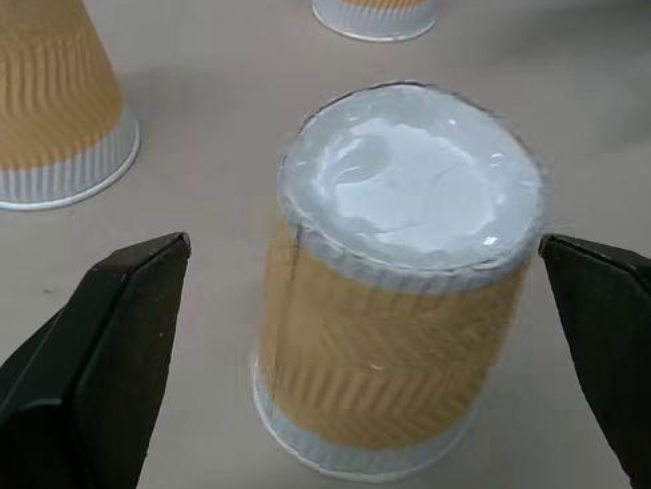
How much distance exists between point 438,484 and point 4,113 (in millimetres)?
183

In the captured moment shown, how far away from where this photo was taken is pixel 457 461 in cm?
15.2

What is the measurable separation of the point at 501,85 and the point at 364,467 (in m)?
0.201

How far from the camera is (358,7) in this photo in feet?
0.904

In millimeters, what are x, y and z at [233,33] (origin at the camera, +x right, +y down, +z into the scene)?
(-51, -117, 286)

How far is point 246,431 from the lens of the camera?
157mm

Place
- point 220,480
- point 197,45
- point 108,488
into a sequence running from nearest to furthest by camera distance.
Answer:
point 108,488 → point 220,480 → point 197,45

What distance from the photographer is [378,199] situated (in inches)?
4.11

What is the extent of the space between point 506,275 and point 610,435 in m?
0.032

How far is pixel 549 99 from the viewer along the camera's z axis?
26.0 cm

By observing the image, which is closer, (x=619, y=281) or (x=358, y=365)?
(x=619, y=281)

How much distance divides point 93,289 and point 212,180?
15.0cm

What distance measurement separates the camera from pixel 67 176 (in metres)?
0.204

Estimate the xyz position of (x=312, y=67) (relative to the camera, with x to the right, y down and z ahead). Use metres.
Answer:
(-0.007, -0.092, 0.268)

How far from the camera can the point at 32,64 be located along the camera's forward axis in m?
0.172

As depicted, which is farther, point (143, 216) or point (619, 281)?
point (143, 216)

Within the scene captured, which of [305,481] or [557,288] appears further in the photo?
[305,481]

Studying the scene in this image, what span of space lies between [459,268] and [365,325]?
23 millimetres

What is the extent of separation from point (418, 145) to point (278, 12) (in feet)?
0.740

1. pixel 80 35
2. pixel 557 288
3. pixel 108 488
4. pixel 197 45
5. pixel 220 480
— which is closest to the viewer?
pixel 108 488

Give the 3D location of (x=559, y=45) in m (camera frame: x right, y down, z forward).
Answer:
(0.132, -0.112, 0.291)

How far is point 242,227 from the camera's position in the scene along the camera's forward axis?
204 millimetres

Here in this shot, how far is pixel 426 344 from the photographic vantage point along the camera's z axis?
11.0 cm
